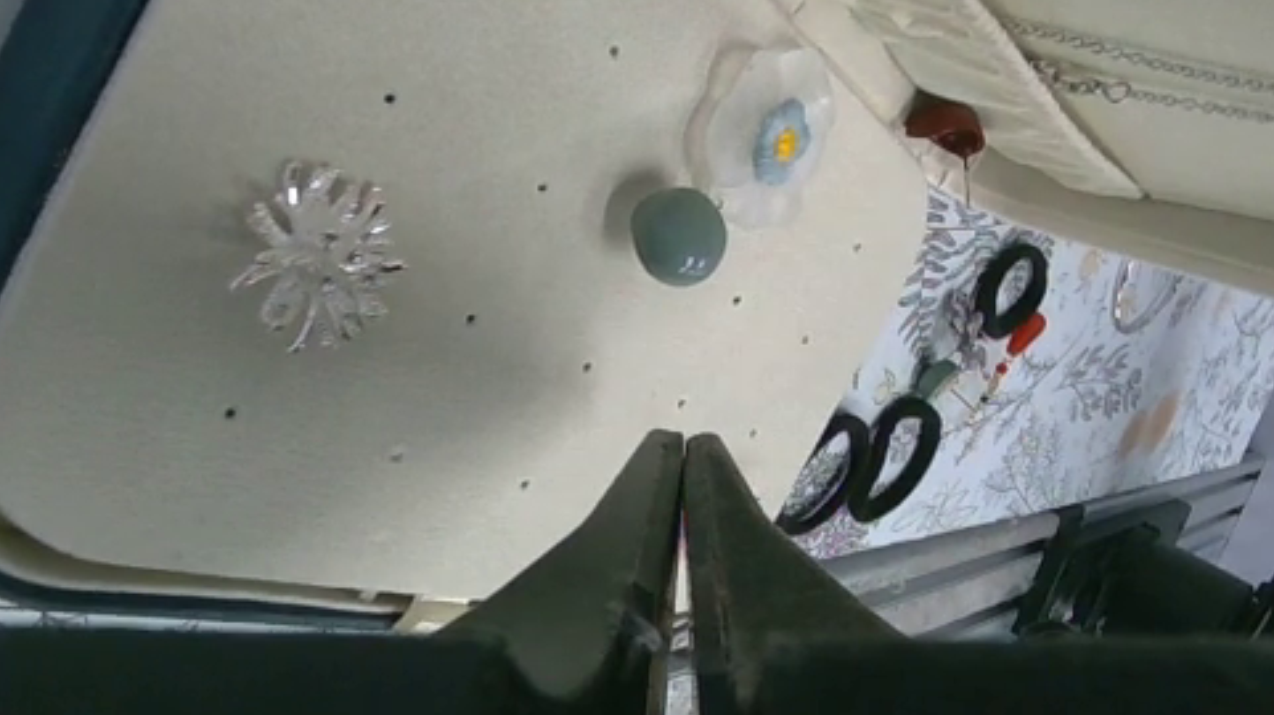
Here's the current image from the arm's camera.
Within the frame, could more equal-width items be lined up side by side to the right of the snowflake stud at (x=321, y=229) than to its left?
yes

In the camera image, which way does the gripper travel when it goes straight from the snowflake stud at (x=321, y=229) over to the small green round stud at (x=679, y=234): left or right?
right

